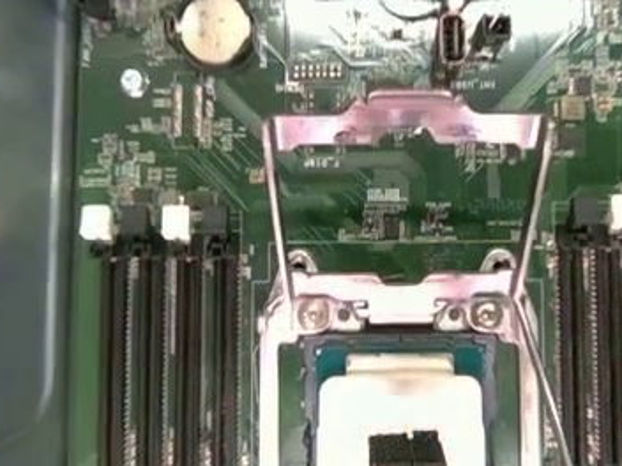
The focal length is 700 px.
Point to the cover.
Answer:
[402,112]

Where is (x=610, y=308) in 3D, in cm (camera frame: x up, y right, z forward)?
(-2.0, 8.1, 18.6)

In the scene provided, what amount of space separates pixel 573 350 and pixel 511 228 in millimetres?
37

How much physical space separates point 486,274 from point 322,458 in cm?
6.5

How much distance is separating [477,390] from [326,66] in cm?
9.8

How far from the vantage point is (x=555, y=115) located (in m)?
0.19

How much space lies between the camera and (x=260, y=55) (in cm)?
19.8

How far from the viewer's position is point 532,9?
0.19 meters

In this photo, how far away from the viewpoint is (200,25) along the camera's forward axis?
19.3 cm

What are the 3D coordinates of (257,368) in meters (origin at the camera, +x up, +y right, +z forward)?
(-0.036, -0.014, 0.196)

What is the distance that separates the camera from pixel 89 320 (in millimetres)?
198

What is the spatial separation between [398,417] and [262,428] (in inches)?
1.46

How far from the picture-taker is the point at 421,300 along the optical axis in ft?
0.62

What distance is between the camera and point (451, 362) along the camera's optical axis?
0.610ft

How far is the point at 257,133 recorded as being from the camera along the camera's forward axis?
197mm
